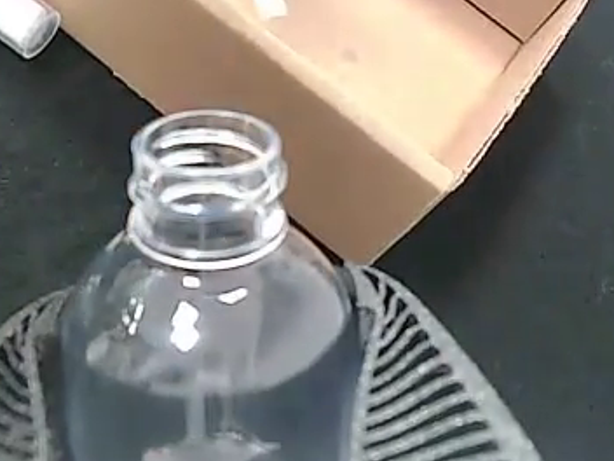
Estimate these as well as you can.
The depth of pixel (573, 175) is 29.2 centimeters.
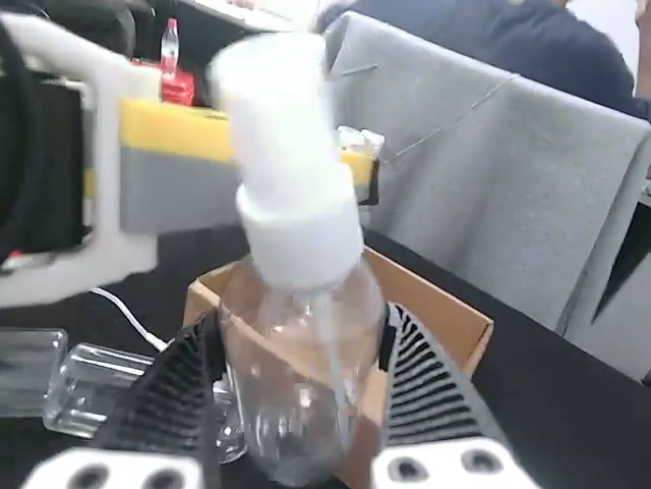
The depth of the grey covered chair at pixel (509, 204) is 59.0 centimeters.
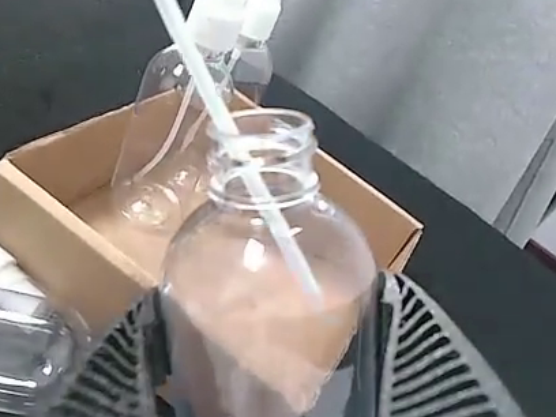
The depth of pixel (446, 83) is 59.6 centimeters.
